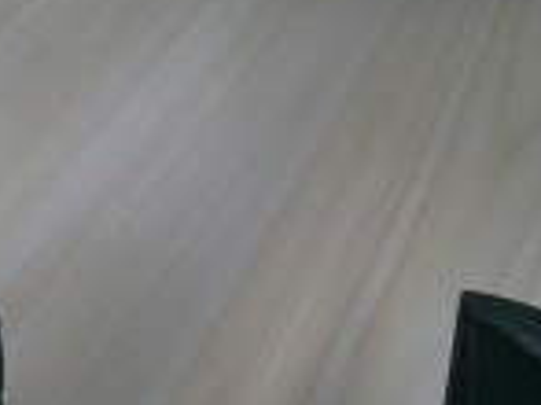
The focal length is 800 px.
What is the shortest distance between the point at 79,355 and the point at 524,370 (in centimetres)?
8.9

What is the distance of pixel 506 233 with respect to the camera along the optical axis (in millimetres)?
173

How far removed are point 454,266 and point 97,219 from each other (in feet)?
0.242

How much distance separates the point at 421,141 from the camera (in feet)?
0.606

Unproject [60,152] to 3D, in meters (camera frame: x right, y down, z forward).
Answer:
(-0.047, -0.011, 0.175)

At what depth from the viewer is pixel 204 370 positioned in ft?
0.491

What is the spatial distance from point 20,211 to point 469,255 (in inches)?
3.68

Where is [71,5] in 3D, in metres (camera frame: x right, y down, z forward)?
(-0.050, -0.049, 0.200)

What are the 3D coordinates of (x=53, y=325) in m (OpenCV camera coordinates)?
(-0.043, 0.024, 0.152)

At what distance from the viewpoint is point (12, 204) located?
0.166 meters

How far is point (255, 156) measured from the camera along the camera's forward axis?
0.179 m

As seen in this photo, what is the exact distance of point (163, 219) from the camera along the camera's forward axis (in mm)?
168

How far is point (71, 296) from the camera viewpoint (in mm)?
155

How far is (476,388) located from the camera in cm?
9.4

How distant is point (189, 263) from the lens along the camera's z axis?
0.162m

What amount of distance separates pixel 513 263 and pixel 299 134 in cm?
5.2

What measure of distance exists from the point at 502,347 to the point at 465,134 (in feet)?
0.337

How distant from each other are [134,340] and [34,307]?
0.070 feet
